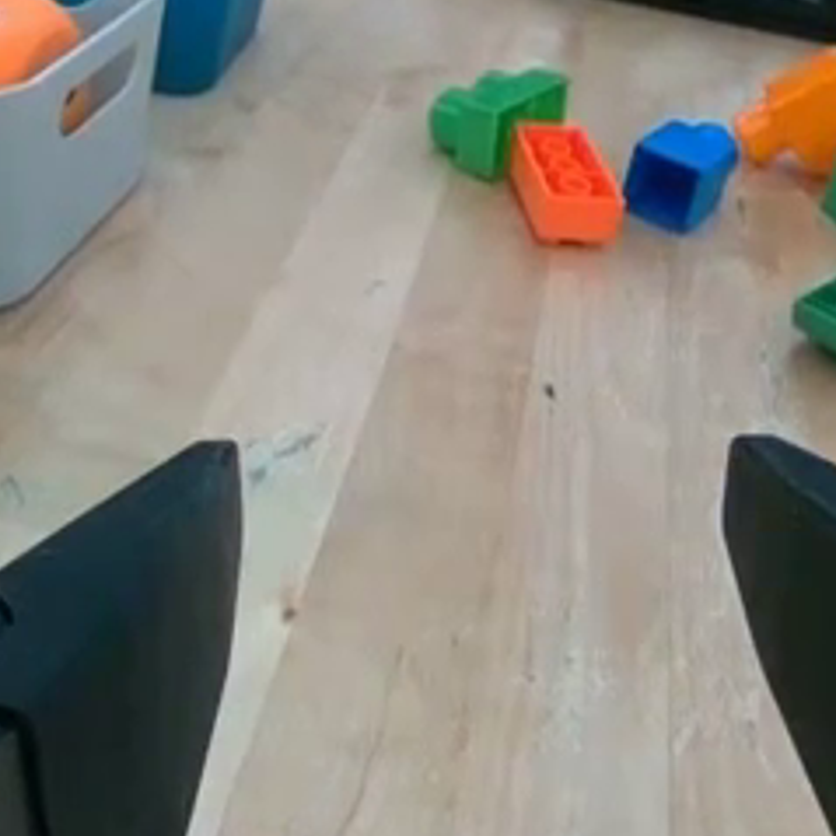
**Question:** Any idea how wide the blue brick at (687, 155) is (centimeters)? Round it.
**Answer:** Around 4 cm.

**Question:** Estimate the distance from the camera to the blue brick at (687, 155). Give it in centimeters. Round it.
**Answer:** Around 47 cm.

